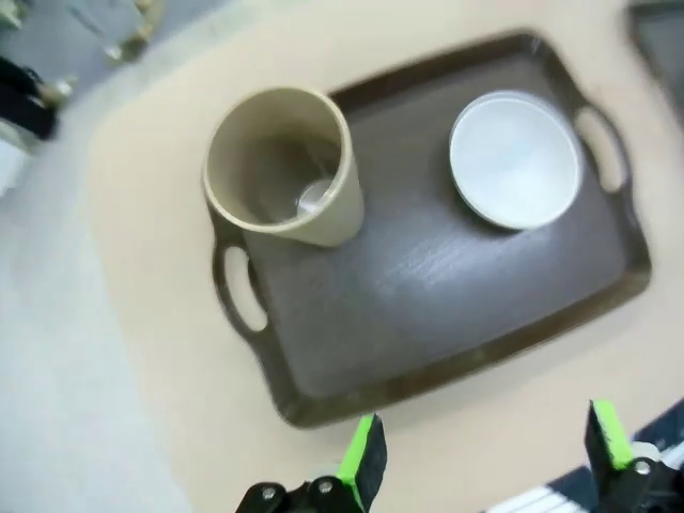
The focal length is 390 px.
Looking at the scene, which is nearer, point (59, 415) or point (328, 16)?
point (328, 16)

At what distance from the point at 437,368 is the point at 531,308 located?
10.6 centimetres

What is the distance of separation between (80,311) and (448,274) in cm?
116.8

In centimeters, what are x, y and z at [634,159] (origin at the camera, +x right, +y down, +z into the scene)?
(32.1, -11.3, 32.8)

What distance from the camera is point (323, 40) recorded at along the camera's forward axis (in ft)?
1.217

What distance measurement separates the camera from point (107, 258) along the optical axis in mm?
389

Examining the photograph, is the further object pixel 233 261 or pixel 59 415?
pixel 59 415

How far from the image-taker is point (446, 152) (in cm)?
34.9

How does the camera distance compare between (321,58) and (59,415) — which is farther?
(59,415)

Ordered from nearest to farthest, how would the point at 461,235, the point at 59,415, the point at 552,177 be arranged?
1. the point at 552,177
2. the point at 461,235
3. the point at 59,415

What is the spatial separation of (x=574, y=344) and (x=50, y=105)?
2135 millimetres

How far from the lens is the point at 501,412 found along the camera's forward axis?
337 millimetres

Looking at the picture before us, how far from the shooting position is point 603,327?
1.077 feet

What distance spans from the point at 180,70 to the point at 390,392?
16.60 inches

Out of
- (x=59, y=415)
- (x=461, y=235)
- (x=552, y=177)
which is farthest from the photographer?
(x=59, y=415)

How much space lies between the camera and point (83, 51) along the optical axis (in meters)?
1.450

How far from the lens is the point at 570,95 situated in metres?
0.337

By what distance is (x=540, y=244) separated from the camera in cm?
33.5

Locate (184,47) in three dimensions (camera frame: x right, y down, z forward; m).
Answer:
(-0.668, -0.913, 1.374)

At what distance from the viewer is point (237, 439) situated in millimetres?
361

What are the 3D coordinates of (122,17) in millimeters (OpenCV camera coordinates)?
(-947, -1057, 1237)

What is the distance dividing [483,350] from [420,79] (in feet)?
0.884

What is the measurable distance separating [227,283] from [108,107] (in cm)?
154.1
